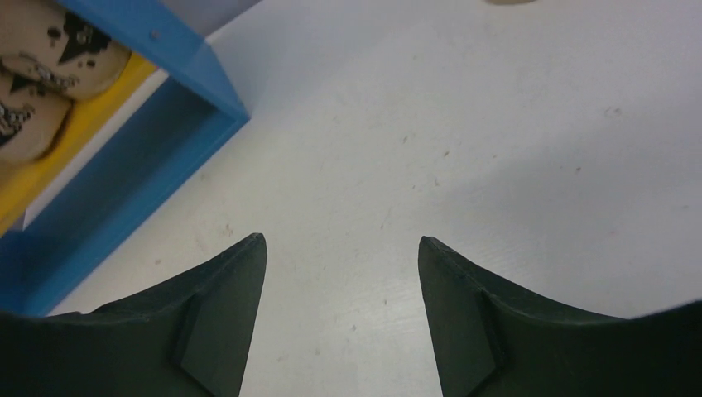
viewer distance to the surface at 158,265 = 475 mm
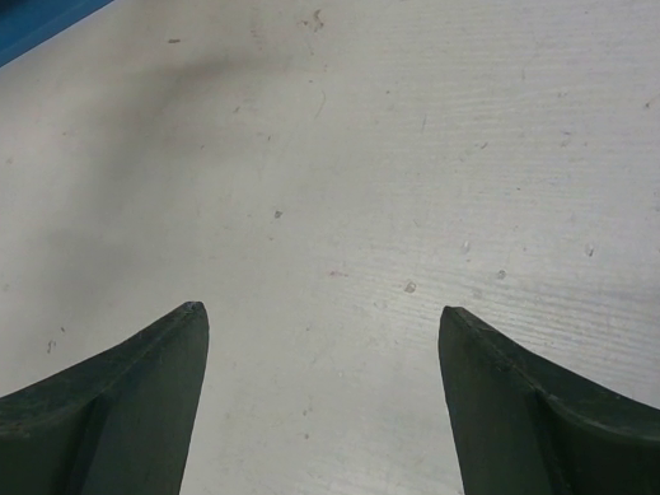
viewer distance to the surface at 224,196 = 342 mm
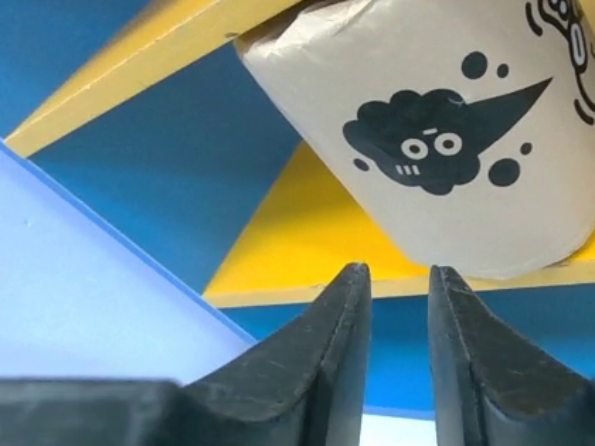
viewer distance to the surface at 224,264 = 397 mm
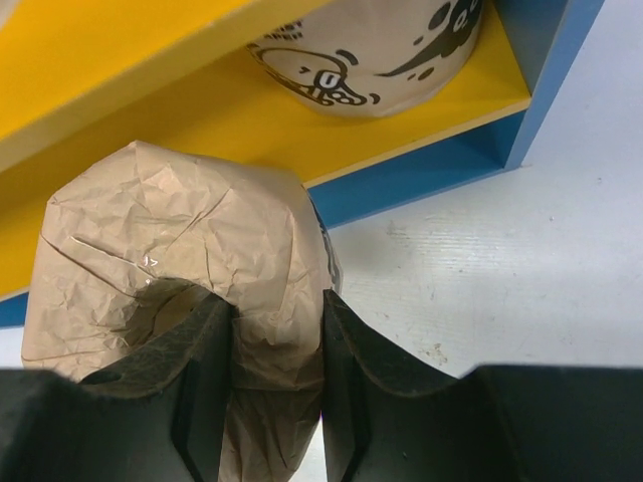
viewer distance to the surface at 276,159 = 232 mm
